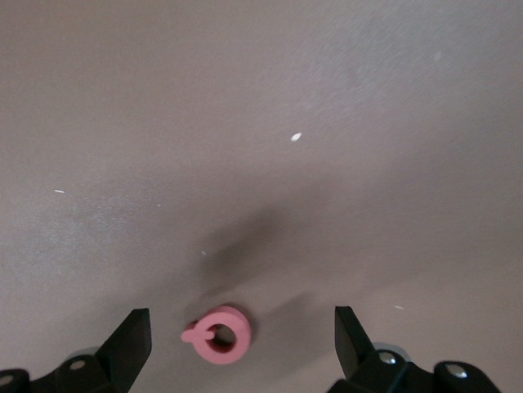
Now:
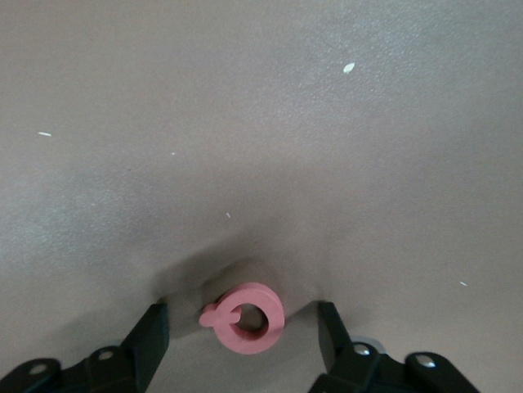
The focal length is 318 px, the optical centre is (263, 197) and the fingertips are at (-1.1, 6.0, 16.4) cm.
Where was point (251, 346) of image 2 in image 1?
[224, 357]
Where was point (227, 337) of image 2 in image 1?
[204, 351]
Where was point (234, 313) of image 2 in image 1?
[209, 331]
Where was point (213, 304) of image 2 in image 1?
[192, 324]
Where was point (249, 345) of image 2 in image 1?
[223, 357]
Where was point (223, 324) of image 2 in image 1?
[200, 340]
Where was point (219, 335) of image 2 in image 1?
[197, 348]
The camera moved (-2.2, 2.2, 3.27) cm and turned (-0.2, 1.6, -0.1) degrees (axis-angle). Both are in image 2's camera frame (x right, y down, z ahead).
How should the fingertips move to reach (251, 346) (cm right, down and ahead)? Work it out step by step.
Same point in image 1: (224, 357)
Lens distortion: small
Corrected for the turn = (224, 357) rotated by (0.2, -1.6, 0.1) degrees = (215, 356)
Parallax in x = 215 − 251 = -36 px
Pixels from centre = 215 − 263 = -48 px
Depth = (focal length × move right − pixels from centre × move ahead) / parallax = (318 × (-2.2) − (-48) × 3.27) / (-36) = (-699.6 − (-156.96)) / (-36) = -542.64 / (-36) = 15.1 cm
Right of the camera = (x − centre x) × depth / focal length = (251 − 263) × 15.1 / 318 = -0.6 cm
Down from the camera = (y − centre y) × depth / focal length = (346 − 197) × 15.1 / 318 = 7.1 cm
From the fingertips = (right, down, depth) − fingertips = (-0.6, 7.1, 15.1) − (-1.1, 6.0, 16.4) = (0.5, 1.1, -1.3) cm
If I closed now, would that point be between the fingertips? maybe
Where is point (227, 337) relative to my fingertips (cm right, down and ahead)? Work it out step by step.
Same point in image 1: (204, 351)
Lens distortion: small
Corrected for the turn = (204, 351) rotated by (0.2, -1.6, 0.1) degrees = (195, 350)
Parallax in x = 195 − 227 = -32 px
Pixels from centre = 195 − 263 = -68 px
Depth = (focal length × move right − pixels from centre × move ahead) / parallax = (318 × (-2.2) − (-68) × 3.27) / (-32) = (-699.6 − (-222.36)) / (-32) = -477.24 / (-32) = 14.9 cm
Right of the camera = (x − centre x) × depth / focal length = (227 − 263) × 14.9 / 318 = -1.7 cm
Down from the camera = (y − centre y) × depth / focal length = (337 − 197) × 14.9 / 318 = 6.6 cm
From the fingertips = (right, down, depth) − fingertips = (-1.7, 6.6, 14.9) − (-1.1, 6.0, 16.4) = (-0.6, 0.6, -1.5) cm
If I closed now, would that point be between the fingertips? yes
